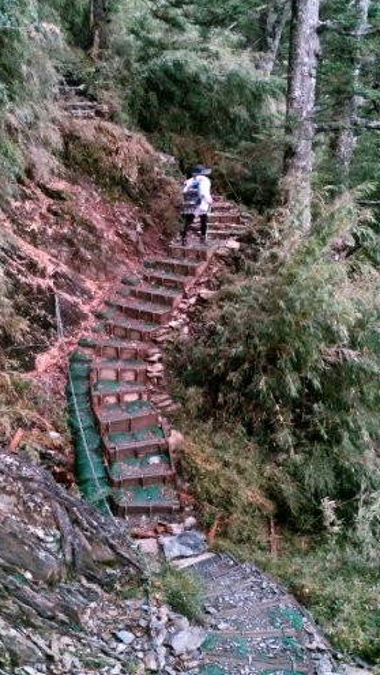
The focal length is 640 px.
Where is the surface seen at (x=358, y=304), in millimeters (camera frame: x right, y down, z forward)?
(1793, -356, 6824)

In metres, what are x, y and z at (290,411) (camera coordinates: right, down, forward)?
(1.07, 0.79, 6.87)

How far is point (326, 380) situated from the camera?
6904 mm

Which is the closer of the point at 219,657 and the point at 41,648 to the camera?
the point at 41,648

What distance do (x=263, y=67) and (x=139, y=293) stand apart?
7.50 m

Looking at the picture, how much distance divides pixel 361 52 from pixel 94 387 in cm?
562

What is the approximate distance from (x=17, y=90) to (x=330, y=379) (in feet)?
14.7

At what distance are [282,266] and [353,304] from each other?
33.8 inches

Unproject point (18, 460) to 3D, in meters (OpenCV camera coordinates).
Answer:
(-1.33, 0.95, 4.97)

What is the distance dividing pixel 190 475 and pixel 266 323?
1.74 metres

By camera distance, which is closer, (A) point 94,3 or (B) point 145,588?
(B) point 145,588

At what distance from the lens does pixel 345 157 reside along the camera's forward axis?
9.47 metres

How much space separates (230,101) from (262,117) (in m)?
0.73

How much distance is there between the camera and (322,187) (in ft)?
29.0

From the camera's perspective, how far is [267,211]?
29.0 feet

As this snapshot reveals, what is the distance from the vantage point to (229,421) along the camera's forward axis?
704 centimetres

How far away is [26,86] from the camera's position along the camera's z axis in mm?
6759

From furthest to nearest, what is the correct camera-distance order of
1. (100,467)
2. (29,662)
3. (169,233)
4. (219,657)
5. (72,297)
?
(169,233)
(72,297)
(100,467)
(219,657)
(29,662)

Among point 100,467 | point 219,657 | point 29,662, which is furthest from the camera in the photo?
point 100,467

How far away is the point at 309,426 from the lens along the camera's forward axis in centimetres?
688

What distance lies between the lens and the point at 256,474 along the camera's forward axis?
653cm

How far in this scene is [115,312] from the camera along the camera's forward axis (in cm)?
844

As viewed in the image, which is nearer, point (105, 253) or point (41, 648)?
point (41, 648)
